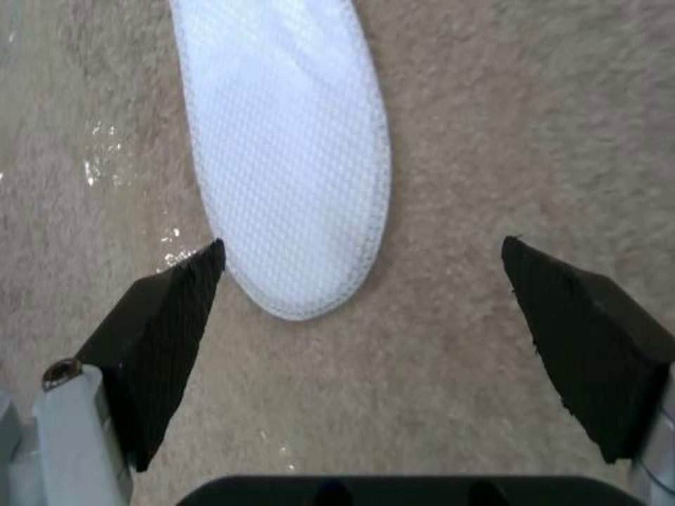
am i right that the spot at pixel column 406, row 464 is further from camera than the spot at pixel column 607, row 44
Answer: Yes.
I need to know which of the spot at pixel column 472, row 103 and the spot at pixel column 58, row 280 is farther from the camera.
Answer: The spot at pixel column 58, row 280.
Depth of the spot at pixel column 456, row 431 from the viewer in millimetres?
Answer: 148 millimetres.
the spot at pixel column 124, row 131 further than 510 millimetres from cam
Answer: No.
